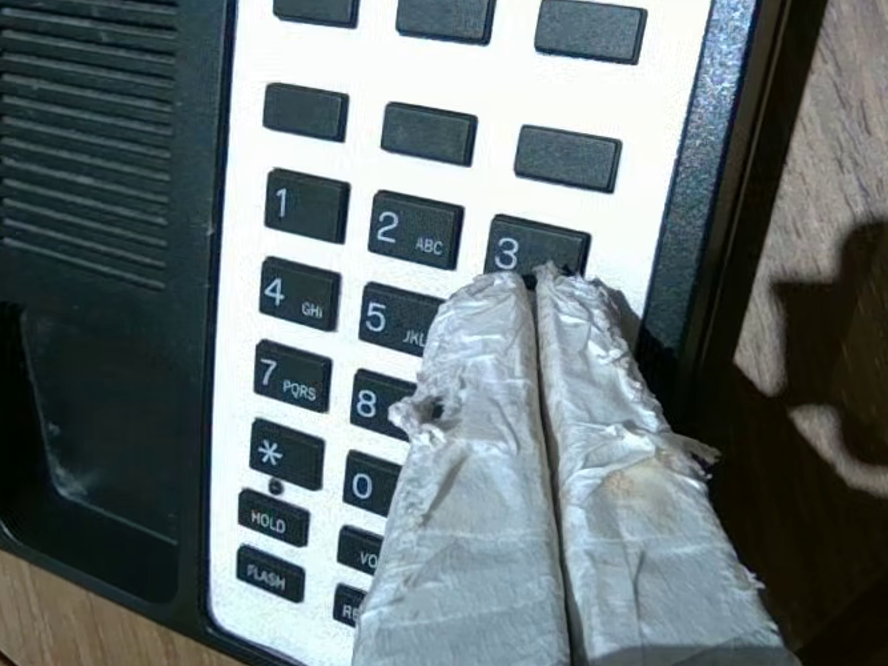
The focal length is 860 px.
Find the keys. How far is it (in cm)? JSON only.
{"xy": [398, 229], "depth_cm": 13.8}
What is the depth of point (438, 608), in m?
0.08
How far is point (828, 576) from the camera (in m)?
0.16
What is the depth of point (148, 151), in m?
0.16
